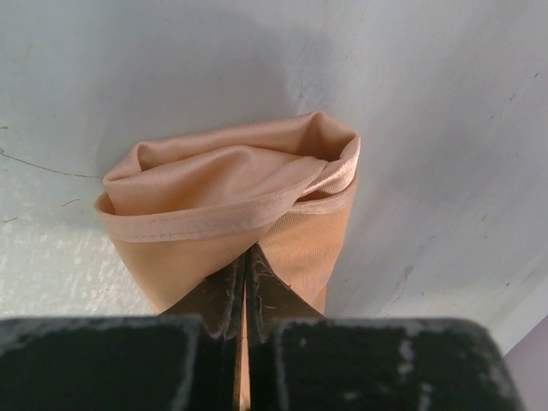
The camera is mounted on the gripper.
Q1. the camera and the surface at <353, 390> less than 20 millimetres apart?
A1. no

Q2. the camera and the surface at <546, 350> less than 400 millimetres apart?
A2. no

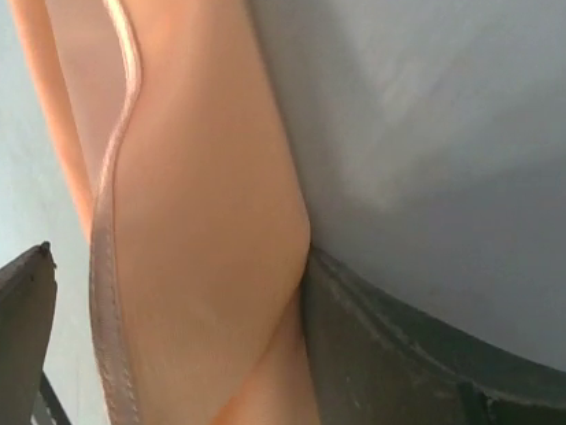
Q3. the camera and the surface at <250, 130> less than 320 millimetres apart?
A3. yes

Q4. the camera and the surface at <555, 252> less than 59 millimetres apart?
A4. no

